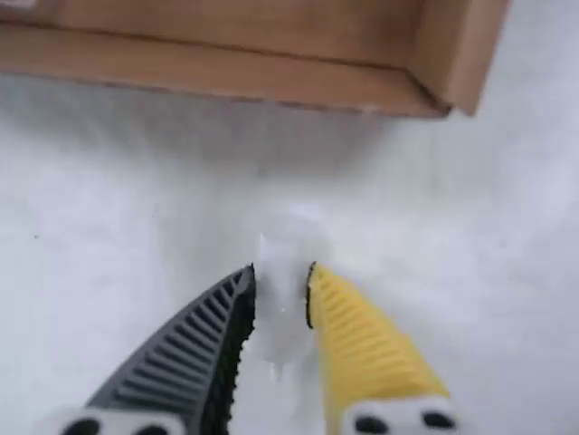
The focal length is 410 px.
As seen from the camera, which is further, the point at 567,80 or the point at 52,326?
the point at 52,326

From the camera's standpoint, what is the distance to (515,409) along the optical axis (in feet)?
0.471

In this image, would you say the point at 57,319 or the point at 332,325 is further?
the point at 57,319

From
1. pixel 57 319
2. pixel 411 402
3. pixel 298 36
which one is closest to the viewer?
pixel 411 402

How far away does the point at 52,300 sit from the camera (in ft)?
0.595

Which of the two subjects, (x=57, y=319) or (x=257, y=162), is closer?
(x=257, y=162)

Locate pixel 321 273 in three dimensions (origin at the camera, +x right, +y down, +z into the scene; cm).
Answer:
(1.0, 1.8, 13.3)

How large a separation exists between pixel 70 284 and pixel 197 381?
116 mm

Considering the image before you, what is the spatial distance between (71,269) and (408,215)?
0.451 feet

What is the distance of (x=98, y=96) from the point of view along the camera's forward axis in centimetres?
13.7

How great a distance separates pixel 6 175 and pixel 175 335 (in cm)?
11.4

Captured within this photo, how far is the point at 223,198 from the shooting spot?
140 millimetres

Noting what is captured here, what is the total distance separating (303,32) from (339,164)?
38 mm

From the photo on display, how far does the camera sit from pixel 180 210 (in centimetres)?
14.6

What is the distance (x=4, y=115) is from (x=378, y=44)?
0.444ft

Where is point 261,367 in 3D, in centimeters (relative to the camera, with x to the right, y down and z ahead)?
(-1.2, 6.0, 16.5)

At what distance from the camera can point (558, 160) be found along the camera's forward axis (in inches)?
4.30

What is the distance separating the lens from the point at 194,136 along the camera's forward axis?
134 millimetres

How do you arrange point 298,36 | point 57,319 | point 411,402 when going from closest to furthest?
point 411,402, point 298,36, point 57,319

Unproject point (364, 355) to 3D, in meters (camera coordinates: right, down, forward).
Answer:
(0.017, 0.032, 0.096)

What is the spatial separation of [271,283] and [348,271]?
0.026m

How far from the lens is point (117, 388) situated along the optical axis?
0.083 m

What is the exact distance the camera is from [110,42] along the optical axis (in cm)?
11.7
